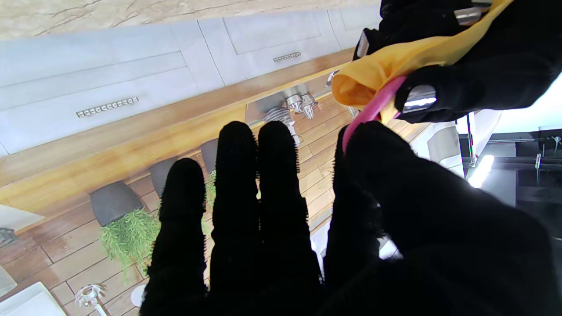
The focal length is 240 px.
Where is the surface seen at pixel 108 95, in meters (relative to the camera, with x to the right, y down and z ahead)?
(-0.245, -0.089, 0.338)

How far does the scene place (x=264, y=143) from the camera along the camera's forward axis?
10.9 centimetres

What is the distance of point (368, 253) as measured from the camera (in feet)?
0.35

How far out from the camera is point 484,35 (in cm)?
13.6

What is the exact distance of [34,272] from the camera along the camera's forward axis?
0.29 metres

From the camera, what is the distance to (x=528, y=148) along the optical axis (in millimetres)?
2925

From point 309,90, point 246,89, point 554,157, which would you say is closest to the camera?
point 246,89

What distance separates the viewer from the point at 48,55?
0.30 metres

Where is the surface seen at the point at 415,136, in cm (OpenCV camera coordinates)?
(45.4, -7.0, 80.8)

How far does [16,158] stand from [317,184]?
468 millimetres

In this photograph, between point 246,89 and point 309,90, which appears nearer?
point 246,89

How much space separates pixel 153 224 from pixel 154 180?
0.220ft

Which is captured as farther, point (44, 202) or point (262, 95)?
point (262, 95)

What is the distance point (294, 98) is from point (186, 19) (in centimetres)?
24.6

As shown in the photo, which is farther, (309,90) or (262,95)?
(309,90)

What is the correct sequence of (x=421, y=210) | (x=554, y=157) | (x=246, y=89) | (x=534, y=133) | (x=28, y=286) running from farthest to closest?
(x=534, y=133)
(x=554, y=157)
(x=246, y=89)
(x=28, y=286)
(x=421, y=210)

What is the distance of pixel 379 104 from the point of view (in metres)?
0.11

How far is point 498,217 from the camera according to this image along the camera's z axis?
0.165ft

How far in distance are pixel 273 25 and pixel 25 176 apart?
47.8cm

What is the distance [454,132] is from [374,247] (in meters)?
1.07

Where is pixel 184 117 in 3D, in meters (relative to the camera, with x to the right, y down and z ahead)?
(-0.161, -0.067, 0.399)

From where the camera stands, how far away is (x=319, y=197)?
0.52m

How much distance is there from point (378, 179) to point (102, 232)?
1.294 ft
